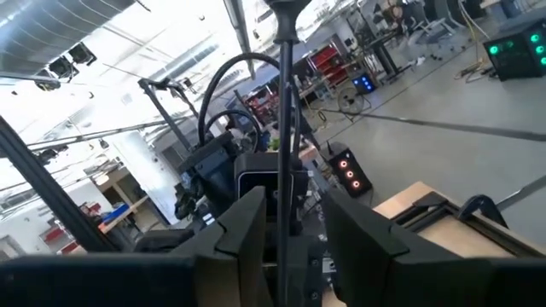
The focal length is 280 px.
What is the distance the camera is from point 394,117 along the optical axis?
414.1 cm

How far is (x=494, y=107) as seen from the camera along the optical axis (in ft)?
8.75

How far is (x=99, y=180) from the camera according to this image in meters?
4.89

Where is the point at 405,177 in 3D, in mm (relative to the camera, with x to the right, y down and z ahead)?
(1234, 235, 2546)

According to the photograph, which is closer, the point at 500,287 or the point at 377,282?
the point at 500,287

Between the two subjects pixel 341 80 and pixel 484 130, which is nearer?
pixel 484 130

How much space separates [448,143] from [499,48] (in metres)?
1.27

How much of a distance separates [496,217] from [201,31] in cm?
453.2

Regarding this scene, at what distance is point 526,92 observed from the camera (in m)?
2.55

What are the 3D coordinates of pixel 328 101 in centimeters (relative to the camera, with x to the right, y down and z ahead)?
(118.5, -107.1, 577.4)

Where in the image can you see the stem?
[284, 128]

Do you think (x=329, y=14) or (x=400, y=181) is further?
(x=329, y=14)

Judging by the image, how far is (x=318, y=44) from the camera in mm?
5602

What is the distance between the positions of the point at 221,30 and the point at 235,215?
4974 mm

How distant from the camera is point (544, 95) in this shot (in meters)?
2.35

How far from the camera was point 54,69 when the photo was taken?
11.669 ft

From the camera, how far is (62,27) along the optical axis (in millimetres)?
2436

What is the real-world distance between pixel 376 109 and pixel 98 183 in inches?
202.89
